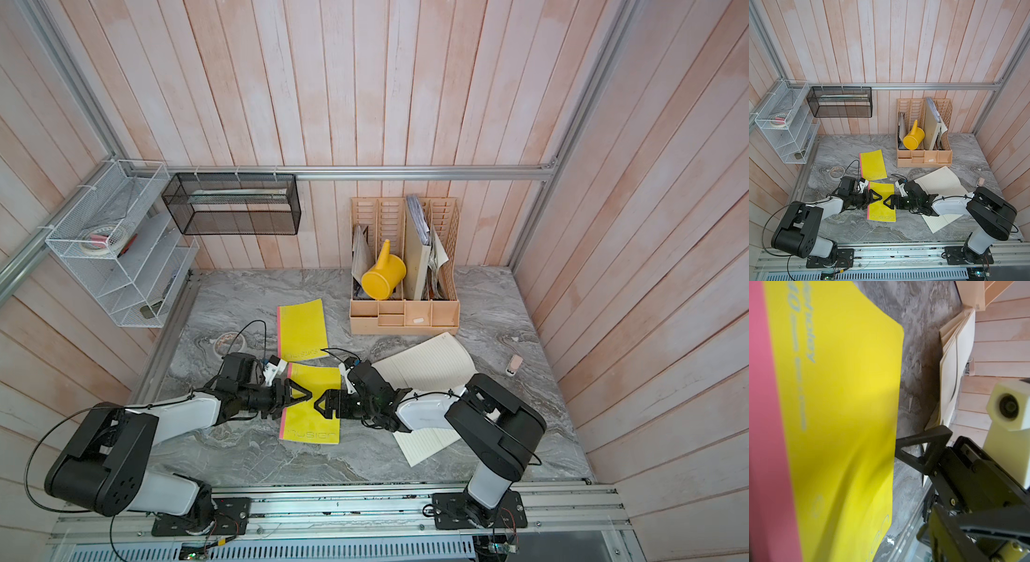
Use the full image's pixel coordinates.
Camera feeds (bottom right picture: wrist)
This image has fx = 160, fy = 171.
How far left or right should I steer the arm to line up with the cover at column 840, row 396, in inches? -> Left 0.9 inches
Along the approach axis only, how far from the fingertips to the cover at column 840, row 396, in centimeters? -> 2.8 centimeters
